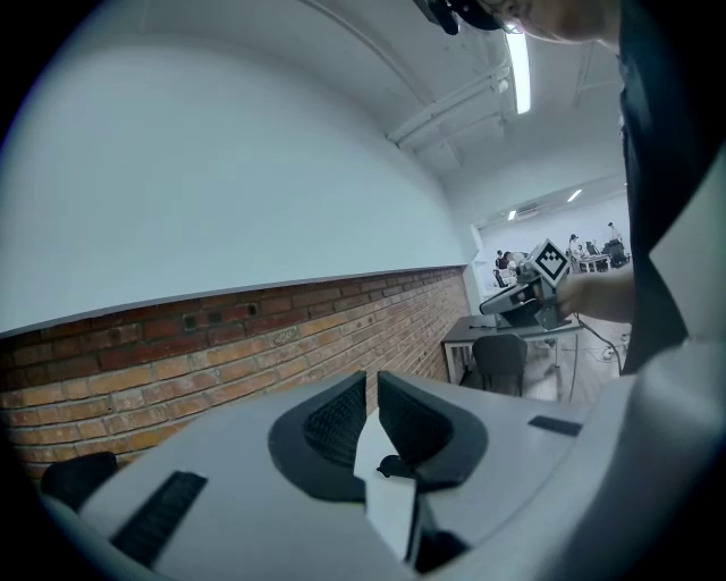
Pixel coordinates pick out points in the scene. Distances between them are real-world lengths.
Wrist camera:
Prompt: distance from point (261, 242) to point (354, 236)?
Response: About 39.1 cm.

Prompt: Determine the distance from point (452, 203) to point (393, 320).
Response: That's roughly 267.9 cm.

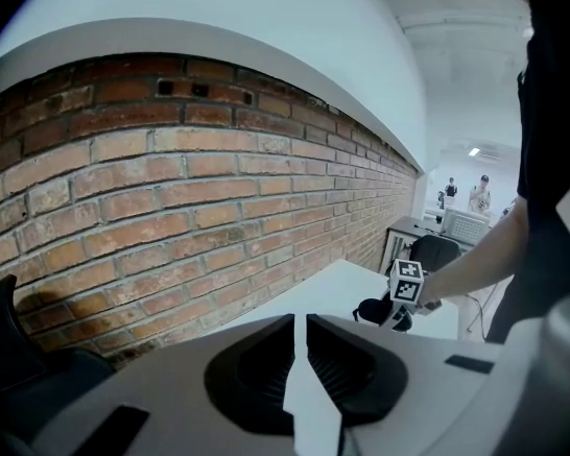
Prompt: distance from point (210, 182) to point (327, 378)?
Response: About 39.5 cm.

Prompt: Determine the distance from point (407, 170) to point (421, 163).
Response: That's roughly 27.7 cm.

